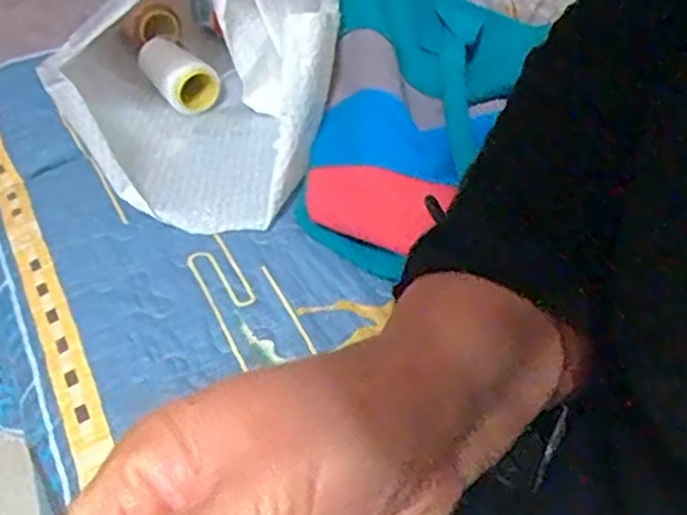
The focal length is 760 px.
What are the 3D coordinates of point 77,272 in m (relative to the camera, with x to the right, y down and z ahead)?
(-0.211, 0.012, 0.607)

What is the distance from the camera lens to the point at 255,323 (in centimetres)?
56.5

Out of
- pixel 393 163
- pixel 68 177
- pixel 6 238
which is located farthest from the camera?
pixel 68 177

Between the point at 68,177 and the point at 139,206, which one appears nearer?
the point at 139,206

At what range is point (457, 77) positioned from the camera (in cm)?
62.6

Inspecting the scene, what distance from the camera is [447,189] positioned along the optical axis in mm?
578

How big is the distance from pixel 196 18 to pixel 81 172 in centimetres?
24.8

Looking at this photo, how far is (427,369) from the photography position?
210mm

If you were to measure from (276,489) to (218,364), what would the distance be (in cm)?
37.1

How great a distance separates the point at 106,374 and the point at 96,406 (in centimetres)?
2.7

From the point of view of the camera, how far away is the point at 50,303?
0.583 meters

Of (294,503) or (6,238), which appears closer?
(294,503)

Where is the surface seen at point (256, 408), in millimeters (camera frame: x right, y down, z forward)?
(-22, 39, 197)

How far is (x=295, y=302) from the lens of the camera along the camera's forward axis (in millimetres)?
581

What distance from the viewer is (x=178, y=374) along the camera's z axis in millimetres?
539

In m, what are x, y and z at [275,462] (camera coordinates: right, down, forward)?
(-0.016, 0.049, 0.184)

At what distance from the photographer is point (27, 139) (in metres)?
0.788

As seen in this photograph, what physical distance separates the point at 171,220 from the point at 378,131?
0.185 m

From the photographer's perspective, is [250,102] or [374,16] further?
[250,102]

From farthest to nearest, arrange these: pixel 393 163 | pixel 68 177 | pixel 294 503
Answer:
pixel 68 177, pixel 393 163, pixel 294 503

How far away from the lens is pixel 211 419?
198mm

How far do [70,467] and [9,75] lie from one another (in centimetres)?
55.1

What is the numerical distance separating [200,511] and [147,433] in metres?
0.033
